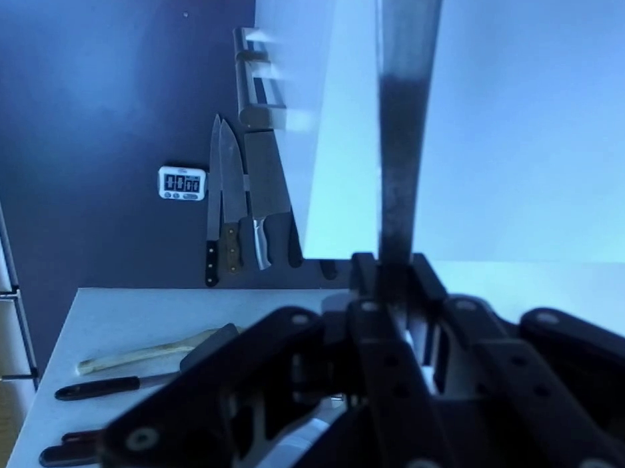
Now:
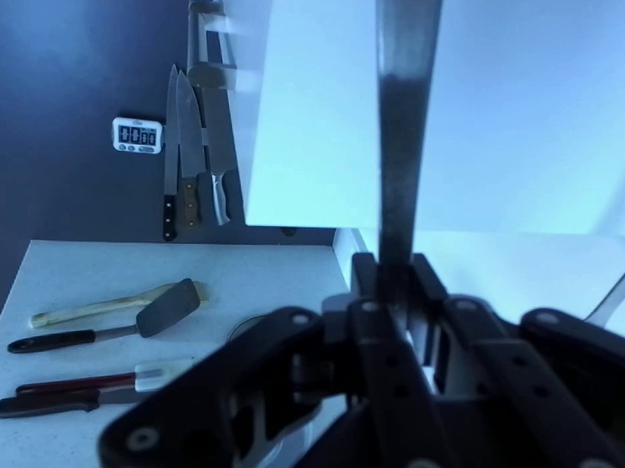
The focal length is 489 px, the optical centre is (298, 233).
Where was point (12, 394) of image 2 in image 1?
[59, 442]
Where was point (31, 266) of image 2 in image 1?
[78, 313]
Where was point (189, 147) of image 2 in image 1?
[231, 193]
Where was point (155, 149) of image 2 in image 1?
[199, 196]
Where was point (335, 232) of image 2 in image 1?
hidden
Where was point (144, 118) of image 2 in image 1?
[188, 167]
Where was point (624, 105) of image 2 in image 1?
out of view
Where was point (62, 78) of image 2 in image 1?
[112, 132]
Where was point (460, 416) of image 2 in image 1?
on the gripper
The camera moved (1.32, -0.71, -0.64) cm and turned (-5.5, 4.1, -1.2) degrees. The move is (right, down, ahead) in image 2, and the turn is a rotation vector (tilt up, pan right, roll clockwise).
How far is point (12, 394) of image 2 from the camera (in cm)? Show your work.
Same point in image 1: (59, 442)
Lens distortion: small
Without the rotation = (59, 442) rotated by (5.5, -4.1, 1.2) degrees = (20, 390)
Shift in x = 20 - 12 = 8 px, too small to triangulate
Estimated depth ≈ 71.7 cm
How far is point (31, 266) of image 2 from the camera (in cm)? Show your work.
Same point in image 1: (78, 313)
Lens distortion: small
Without the rotation = (78, 313) rotated by (5.5, -4.1, 1.2) degrees = (36, 262)
Shift in x = 36 - 31 = 5 px, too small to triangulate
Estimated depth ≈ 94.5 cm
